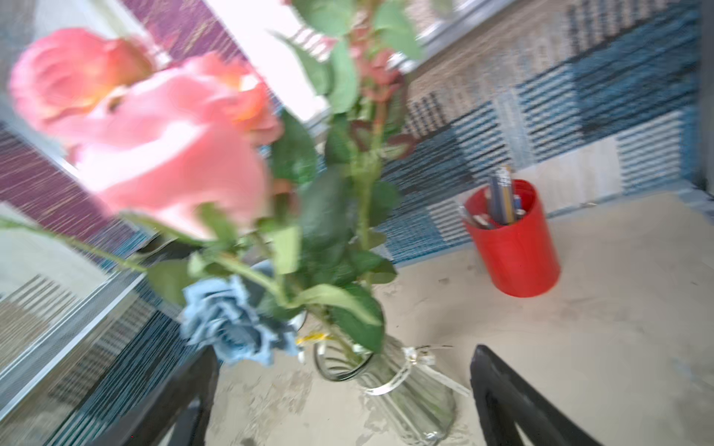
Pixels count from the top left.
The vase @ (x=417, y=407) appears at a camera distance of 0.322 m.
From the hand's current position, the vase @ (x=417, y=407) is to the right.
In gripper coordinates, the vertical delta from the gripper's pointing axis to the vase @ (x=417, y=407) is 0.257 m down.
